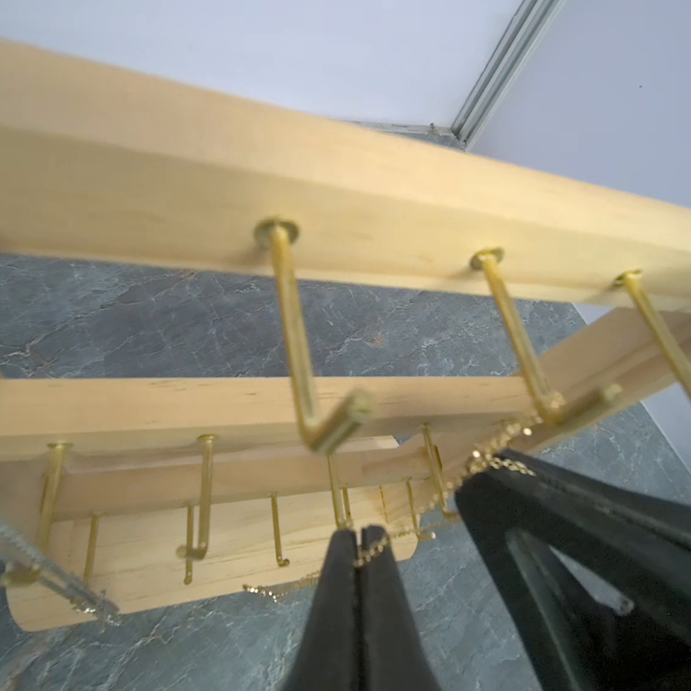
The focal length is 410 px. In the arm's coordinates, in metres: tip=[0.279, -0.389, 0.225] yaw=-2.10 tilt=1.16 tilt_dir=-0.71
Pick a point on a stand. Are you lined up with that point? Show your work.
Stand: pixel (328, 209)
Spot straight below the gripper: (224, 617)
Error right in the picture ≈ -0.027 m (as if seen from straight overhead; perspective puts the point's pixel right of the landing spot)
Error up in the picture ≈ 0.034 m
Picture right, in the arm's axes = (cos(yaw), sin(yaw)) = (cos(-2.10), sin(-2.10)) = (-0.505, -0.863)
Picture up, in the arm's axes = (-sin(yaw), cos(yaw)) = (0.863, -0.505)
Move = error right · picture right + error up · picture up = -0.027 · (-0.505, -0.863) + 0.034 · (0.863, -0.505) = (0.043, 0.006) m
New position = tip + move = (0.279, -0.389) + (0.043, 0.006) = (0.322, -0.383) m
Length of the move = √(0.043² + 0.006²) = 0.043 m
Lined up (within 0.02 m)? 0.043 ≥ 0.02, so no
